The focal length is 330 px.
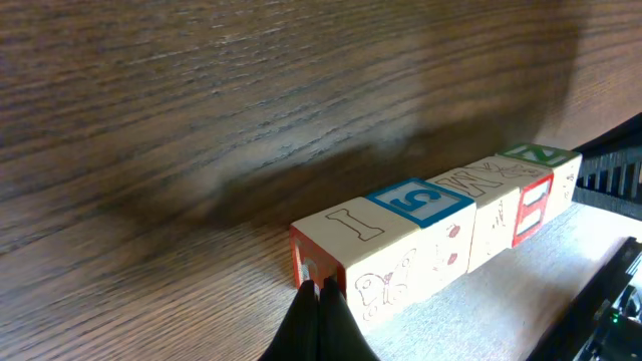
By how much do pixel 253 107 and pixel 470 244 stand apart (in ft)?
0.302

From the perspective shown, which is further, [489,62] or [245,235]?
[489,62]

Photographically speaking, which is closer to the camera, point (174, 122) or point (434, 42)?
point (174, 122)

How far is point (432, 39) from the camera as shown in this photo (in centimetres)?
12.2

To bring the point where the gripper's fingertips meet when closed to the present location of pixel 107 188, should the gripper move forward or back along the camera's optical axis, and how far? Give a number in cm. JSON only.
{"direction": "back", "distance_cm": 2.1}

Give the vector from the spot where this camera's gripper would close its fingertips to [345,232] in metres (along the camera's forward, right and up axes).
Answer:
(0.005, 0.008, 0.018)

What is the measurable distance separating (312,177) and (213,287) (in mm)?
46

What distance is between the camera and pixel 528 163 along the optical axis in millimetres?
155

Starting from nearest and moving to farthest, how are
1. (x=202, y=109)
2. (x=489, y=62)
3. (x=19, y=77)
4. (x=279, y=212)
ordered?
(x=19, y=77) → (x=202, y=109) → (x=279, y=212) → (x=489, y=62)

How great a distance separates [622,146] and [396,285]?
5.94 inches

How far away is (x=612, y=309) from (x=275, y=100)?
51.3 centimetres

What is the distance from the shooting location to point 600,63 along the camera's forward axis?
225 mm

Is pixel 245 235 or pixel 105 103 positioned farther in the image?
pixel 245 235

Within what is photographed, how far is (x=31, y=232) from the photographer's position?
0.069 metres

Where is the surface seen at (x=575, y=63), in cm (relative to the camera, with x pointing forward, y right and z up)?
(20.2, 15.8, 7.4)

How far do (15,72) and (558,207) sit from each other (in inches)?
8.21

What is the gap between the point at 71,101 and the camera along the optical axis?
0.066 m

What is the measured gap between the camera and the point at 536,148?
6.84 inches

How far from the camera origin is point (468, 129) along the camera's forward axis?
0.154 metres

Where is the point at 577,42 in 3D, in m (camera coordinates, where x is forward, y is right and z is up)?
(0.194, 0.154, 0.084)

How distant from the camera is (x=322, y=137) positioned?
0.346ft

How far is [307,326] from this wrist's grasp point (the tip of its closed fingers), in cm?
2.9

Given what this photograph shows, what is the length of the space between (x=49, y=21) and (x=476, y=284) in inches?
9.32

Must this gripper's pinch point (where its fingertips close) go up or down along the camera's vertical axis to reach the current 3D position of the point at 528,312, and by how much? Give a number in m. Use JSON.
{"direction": "down", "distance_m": 0.088}

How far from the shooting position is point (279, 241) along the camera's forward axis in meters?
0.108

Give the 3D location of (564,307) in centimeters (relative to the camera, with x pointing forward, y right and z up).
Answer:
(37.6, 28.2, -14.7)

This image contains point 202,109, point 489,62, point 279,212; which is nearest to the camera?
point 202,109
